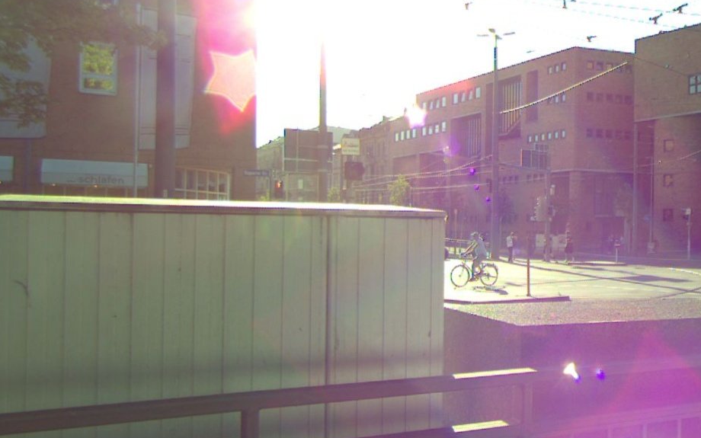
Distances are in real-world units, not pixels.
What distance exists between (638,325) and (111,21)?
34.3 feet

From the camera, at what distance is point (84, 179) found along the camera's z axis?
27.5 meters

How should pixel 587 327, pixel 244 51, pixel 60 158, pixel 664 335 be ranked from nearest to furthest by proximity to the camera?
pixel 664 335, pixel 587 327, pixel 60 158, pixel 244 51

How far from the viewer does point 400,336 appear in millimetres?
10900

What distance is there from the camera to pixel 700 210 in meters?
60.0

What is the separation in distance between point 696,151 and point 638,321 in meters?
63.4

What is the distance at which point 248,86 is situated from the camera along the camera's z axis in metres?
29.0

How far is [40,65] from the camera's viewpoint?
73.3 ft

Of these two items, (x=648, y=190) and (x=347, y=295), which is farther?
(x=648, y=190)

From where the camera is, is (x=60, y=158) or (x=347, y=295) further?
(x=60, y=158)

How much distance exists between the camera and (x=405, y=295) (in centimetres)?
1794

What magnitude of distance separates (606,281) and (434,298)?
8.12 m

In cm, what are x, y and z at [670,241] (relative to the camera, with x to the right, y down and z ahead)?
(3094, 217, 6887)

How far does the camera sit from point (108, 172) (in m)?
27.2

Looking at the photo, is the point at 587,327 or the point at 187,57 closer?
the point at 587,327

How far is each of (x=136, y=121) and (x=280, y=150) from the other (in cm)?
1059

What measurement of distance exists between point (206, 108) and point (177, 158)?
6.52ft

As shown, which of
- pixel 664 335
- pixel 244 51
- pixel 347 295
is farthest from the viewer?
pixel 244 51

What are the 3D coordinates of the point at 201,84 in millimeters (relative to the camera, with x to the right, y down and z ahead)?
(-5132, -4594, 28442)

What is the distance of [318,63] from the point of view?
33274mm

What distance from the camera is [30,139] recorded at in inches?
1057

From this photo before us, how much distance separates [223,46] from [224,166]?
15.7 ft

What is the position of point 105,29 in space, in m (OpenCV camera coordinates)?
(-4.24, -3.25, 14.57)
